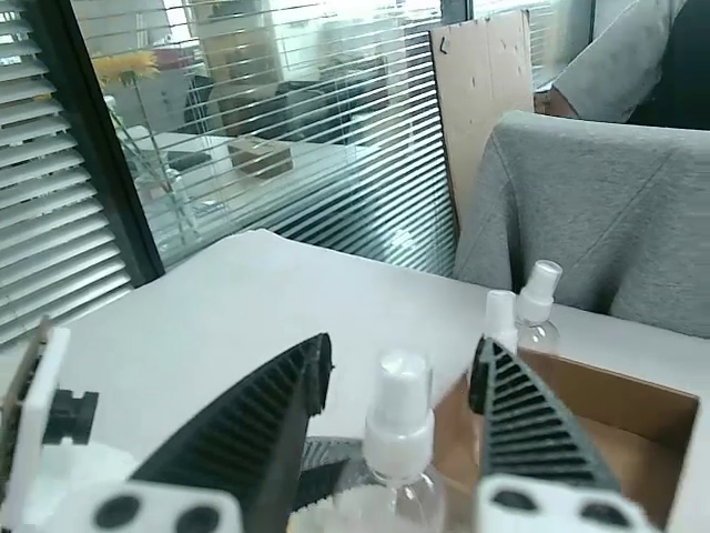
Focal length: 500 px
- point (224, 263) depth value: 76.7 cm.
- camera range to point (178, 509): 7.3 cm.
- point (189, 88) depth value: 83.0 cm.
- camera range to point (622, 190): 47.2 cm.
- point-to-point distance point (178, 509)–point (269, 384): 3.8 cm.
- point (539, 251) z distance from camera: 55.8 cm.
